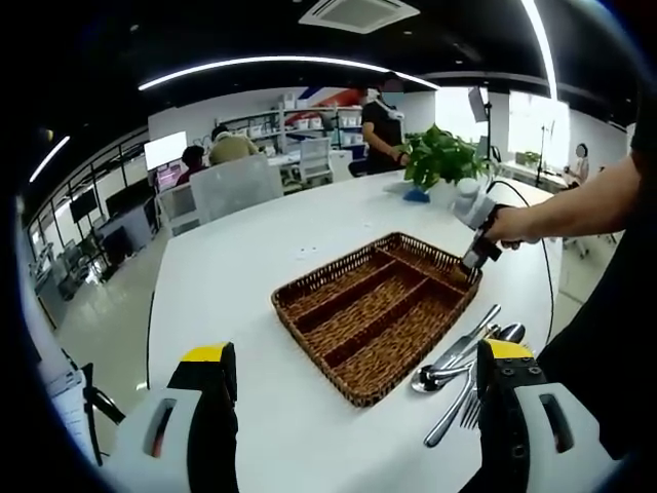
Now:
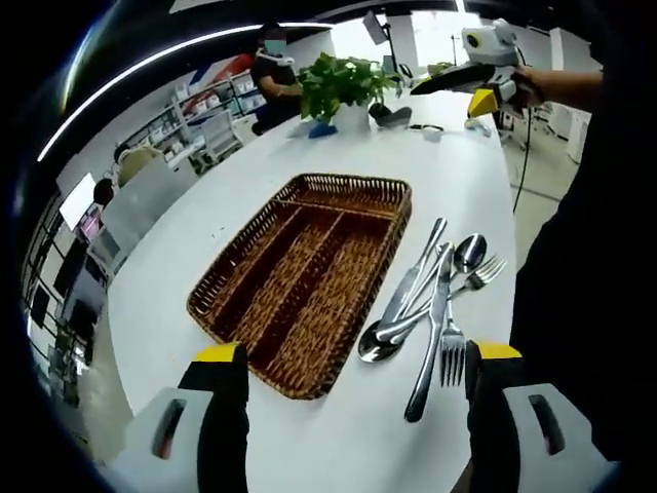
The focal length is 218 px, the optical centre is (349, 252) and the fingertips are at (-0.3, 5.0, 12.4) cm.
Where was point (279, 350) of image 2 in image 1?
[344, 362]
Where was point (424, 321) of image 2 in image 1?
[463, 375]
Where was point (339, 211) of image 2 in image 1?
[425, 274]
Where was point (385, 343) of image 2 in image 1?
[431, 382]
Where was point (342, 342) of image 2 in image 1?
[398, 372]
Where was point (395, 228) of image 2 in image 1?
[464, 302]
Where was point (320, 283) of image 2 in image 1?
[395, 325]
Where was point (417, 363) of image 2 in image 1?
[448, 404]
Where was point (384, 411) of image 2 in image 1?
[412, 431]
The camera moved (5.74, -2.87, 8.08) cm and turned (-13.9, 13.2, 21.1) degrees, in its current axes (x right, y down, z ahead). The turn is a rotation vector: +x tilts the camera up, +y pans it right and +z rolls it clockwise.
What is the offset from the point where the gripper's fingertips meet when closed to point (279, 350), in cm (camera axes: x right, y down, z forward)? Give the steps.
Match in image 1: (344, 362)
Lens distortion: too large to triangulate
Estimated depth ≈ 24.6 cm
Right of the camera ≈ -8.9 cm
Down from the camera ≈ 12.5 cm
From the fingertips = (right, down, depth) - fingertips = (-8.9, 12.5, 24.6) - (-0.3, 5.0, 12.4) = (-8.6, 7.5, 12.2) cm
Would the fingertips close on that exact spot? no
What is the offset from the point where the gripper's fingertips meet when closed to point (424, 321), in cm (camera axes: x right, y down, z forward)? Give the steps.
Match in image 1: (463, 375)
Lens distortion: too large to triangulate
Estimated depth ≈ 24.0 cm
Right of the camera ≈ 9.0 cm
Down from the camera ≈ 8.3 cm
From the fingertips = (right, down, depth) - fingertips = (9.0, 8.3, 24.0) - (-0.3, 5.0, 12.4) = (9.3, 3.3, 11.6) cm
Would the fingertips close on that exact spot? no
